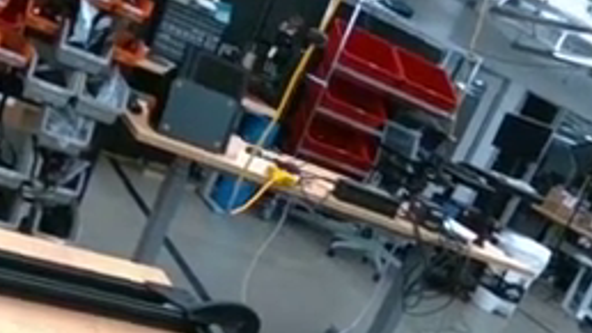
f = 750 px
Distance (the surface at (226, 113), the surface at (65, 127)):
0.53 m.
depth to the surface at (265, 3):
4.93 m.
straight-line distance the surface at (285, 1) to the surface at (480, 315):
2.42 m.
